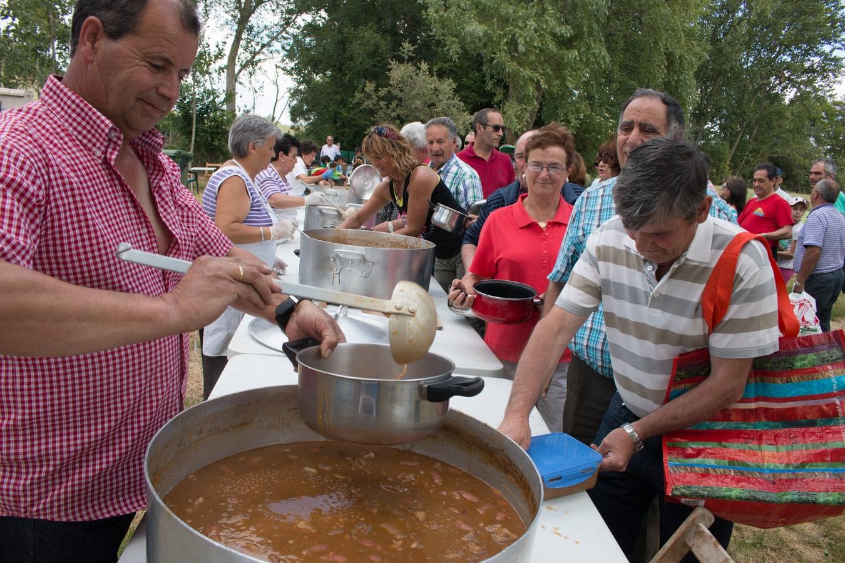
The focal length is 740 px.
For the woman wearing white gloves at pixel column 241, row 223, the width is 38 cm.
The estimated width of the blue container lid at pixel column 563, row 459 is 14 cm.
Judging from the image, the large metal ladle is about 57 cm long.
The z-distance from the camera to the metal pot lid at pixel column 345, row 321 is 222 cm.
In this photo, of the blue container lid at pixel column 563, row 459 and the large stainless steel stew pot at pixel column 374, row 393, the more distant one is the blue container lid.
